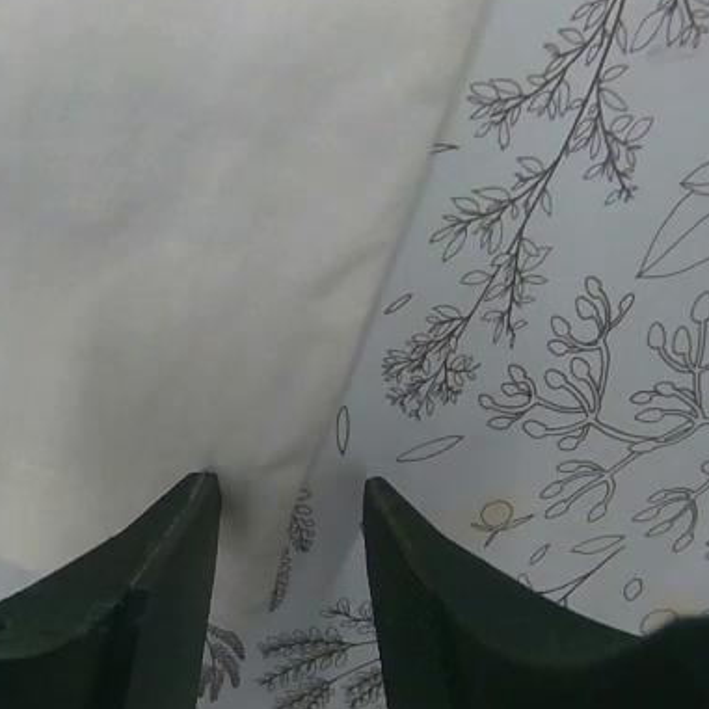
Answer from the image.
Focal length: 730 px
State the lateral offset of the white cloth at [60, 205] with respect to the gripper tips. Give it in cm. A rough figure will do. Number only. Positive means right.
-4
